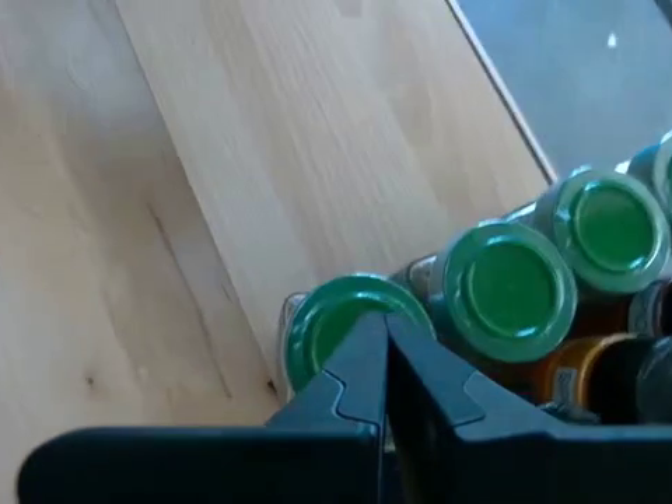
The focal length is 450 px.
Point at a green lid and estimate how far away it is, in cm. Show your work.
Pixel: (503, 275)
Endpoints: (456, 240), (555, 345)
Size in pixels = √((555 − 456)² + (345 − 240)²) = 144 px
True size ≈ 4.4 cm
Distance = focal length × true size ÷ size in pixels = 450 × 4.4 ÷ 144 = 13.8 cm
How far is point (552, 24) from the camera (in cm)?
140.9
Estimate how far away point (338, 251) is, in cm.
24.4
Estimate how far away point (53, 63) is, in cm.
28.8
